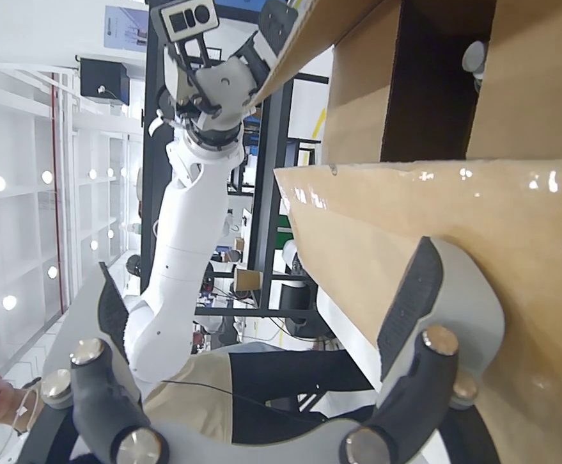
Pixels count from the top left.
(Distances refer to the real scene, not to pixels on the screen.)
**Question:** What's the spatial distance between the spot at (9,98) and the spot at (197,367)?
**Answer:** 428 cm

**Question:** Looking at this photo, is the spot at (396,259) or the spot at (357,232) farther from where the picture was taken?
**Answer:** the spot at (357,232)

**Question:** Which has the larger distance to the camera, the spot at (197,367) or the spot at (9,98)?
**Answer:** the spot at (9,98)

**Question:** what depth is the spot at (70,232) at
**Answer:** 448 cm

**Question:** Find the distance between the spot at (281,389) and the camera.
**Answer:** 105 cm

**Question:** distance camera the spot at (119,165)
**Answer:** 537 cm

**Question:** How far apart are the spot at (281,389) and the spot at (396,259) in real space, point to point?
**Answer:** 106 cm

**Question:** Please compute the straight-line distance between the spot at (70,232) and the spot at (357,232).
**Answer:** 537 cm

